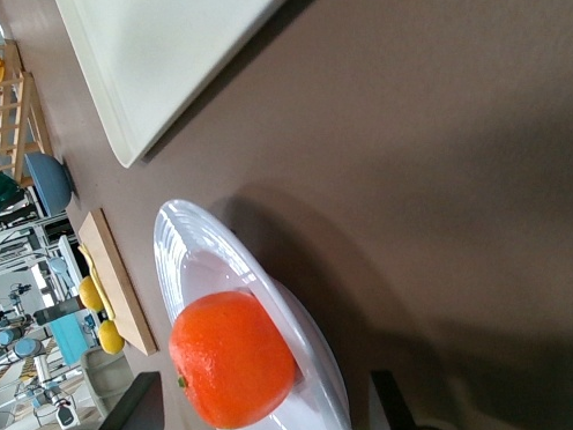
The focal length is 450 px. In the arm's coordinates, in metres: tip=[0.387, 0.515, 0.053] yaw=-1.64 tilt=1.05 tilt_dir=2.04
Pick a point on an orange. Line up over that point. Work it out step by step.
Orange: pixel (231, 356)
Going straight down, the gripper lands at: (303, 363)
Gap right in the image ≈ -0.046 m
Gap up in the image ≈ -0.034 m
Image right, in the arm's axes = (cos(yaw), sin(yaw)) = (cos(-1.64), sin(-1.64)) = (-0.069, -0.998)
Image up, in the arm's axes = (-sin(yaw), cos(yaw)) = (0.998, -0.069)
Move = gap right * image right + gap up * image up = -0.046 * (-0.069, -0.998) + (-0.034) * (0.998, -0.069) = (-0.031, 0.048) m
New position = tip + move = (0.387, 0.515) + (-0.031, 0.048) = (0.356, 0.563) m
Length of the move = sqrt((-0.031)^2 + 0.048^2) = 0.057 m
Already lined up (within 0.02 m)? 0.057 >= 0.02, so no
